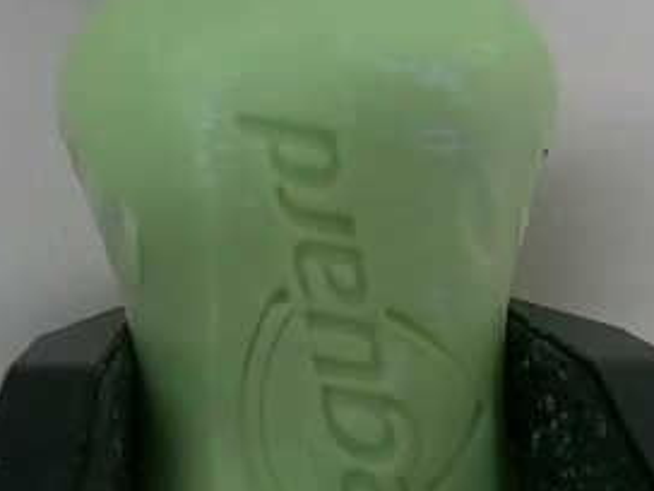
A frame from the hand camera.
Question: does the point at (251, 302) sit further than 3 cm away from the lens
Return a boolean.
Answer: True

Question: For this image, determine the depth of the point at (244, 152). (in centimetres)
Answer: 7.8 cm.

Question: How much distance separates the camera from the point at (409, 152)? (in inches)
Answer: 3.2 in.

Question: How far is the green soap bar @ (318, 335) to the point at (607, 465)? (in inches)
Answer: 1.0 in.

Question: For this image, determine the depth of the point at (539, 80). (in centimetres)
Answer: 9.0 cm.

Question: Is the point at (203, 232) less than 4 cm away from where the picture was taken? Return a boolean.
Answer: False

